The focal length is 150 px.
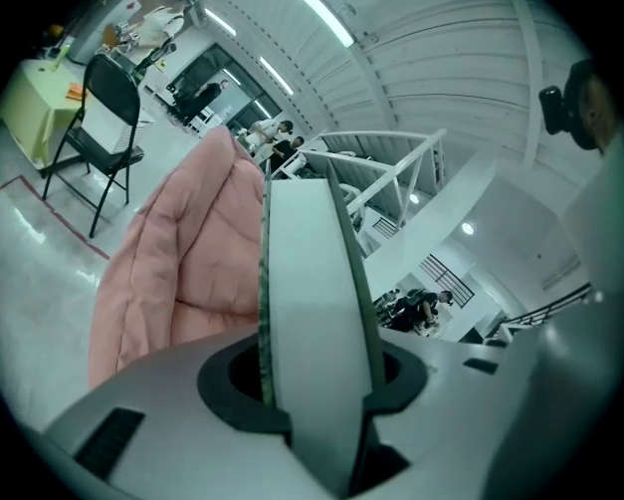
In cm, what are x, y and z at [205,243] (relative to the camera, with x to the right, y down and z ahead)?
(-32.9, -1.9, 40.6)

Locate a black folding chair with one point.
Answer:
[100, 123]

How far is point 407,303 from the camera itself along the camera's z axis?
7.319 feet

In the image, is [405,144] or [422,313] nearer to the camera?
[405,144]

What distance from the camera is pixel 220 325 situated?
437mm

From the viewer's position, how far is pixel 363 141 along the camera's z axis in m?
1.43

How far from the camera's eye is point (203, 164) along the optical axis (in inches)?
11.79

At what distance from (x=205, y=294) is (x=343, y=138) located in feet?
7.15

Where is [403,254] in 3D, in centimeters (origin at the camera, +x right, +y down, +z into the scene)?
(67.8, 3.5, 101.6)

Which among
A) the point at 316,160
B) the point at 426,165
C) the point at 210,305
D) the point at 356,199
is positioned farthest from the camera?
the point at 316,160

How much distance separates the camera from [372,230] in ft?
24.64

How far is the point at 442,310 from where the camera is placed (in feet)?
12.69

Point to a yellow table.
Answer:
[32, 102]

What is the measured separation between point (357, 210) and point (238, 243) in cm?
82.1

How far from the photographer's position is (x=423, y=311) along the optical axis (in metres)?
2.01

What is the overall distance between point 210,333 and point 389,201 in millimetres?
1383

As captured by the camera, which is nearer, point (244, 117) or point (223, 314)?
point (223, 314)

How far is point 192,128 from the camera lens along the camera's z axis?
2842 millimetres

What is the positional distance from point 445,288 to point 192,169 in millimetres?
7429
